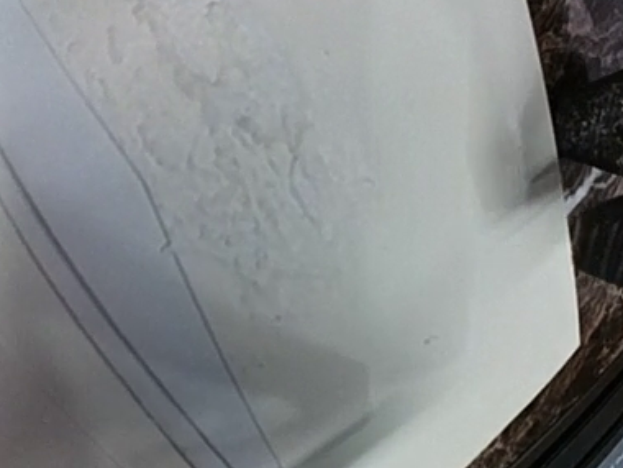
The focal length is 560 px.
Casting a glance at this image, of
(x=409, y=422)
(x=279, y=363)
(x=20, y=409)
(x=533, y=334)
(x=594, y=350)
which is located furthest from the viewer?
(x=594, y=350)

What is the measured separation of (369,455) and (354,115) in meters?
0.072

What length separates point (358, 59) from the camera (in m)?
0.087

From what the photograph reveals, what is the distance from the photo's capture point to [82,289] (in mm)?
72

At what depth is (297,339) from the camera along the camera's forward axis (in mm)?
95

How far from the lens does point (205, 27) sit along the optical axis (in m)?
0.072

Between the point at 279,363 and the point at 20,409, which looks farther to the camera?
the point at 279,363

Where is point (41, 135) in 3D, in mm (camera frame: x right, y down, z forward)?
(-34, -12, 64)

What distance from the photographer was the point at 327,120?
86 millimetres

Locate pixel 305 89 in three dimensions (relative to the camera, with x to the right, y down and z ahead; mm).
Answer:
(-1, -22, 83)

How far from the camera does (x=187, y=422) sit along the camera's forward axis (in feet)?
0.285

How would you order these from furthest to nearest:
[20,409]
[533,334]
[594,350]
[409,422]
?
[594,350]
[533,334]
[409,422]
[20,409]

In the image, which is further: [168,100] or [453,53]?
[453,53]

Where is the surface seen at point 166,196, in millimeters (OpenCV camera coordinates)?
(-20, -5, 75)

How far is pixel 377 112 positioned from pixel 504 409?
0.311 ft

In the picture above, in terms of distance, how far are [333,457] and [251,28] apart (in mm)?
82

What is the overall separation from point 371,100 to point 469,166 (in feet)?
0.095

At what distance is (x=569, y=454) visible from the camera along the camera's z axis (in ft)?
0.596

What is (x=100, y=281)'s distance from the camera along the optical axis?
2.90 inches

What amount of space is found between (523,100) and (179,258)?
7.9cm

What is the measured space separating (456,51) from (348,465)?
0.282ft

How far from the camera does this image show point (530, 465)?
0.542 ft

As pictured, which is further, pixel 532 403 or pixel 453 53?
pixel 532 403
